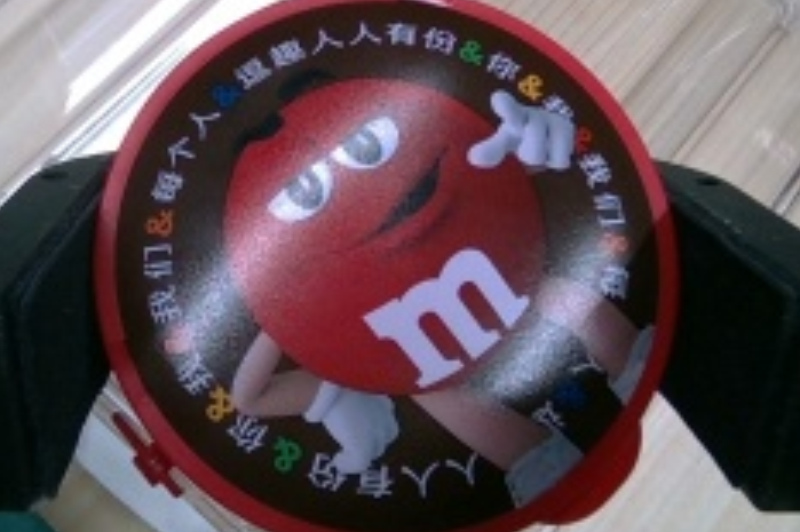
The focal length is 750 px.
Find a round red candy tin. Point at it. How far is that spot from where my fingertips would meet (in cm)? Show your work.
Where the fingertips would meet: pixel (389, 219), depth ≈ 11.2 cm
Round red candy tin: pixel (386, 248), depth ≈ 7.4 cm
Forward = object depth − fingertip depth = 7.4 − 11.2 = -3.8 cm
Right of the fingertips ≈ -0.4 cm
Down from the fingertips ≈ 0.2 cm
Total distance = √(forward² + right² + down²) = √((-3.8)² + (-0.4)² + 0.2²) = 3.8 cm
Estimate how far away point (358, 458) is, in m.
0.070
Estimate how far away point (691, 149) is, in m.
0.254
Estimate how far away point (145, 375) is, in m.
0.072
